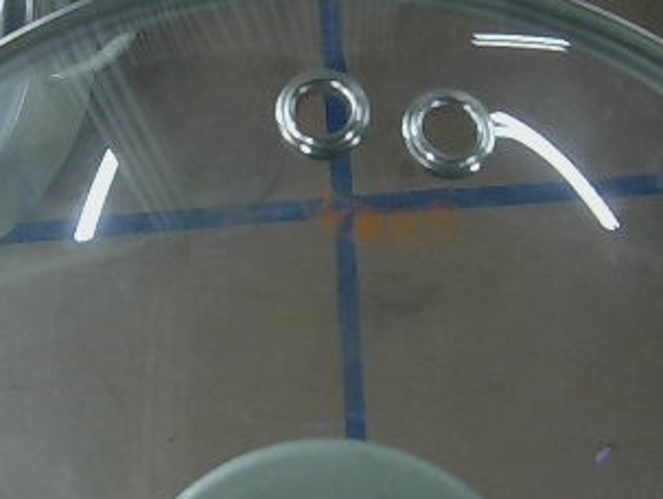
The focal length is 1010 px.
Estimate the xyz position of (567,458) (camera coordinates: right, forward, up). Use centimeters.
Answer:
(11.1, 49.0, -9.8)

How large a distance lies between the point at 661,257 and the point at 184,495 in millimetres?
350

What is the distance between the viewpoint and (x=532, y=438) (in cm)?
48.9

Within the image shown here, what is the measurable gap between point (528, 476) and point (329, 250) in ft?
0.480

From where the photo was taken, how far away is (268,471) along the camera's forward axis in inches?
6.43

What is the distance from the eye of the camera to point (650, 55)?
20.4cm

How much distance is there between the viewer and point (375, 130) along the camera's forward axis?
0.236m

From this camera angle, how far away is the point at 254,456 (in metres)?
0.165

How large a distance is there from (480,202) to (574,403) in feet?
0.383

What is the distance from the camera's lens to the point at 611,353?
489 millimetres

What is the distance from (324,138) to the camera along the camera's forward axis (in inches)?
9.19

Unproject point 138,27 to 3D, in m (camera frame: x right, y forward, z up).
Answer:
(-0.040, 0.209, 0.047)

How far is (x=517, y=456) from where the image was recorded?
0.488m

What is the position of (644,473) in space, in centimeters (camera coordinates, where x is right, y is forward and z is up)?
(14.6, 49.1, -10.5)

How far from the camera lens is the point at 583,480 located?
0.491 meters

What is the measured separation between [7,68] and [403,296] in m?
0.296

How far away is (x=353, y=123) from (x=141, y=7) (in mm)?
56
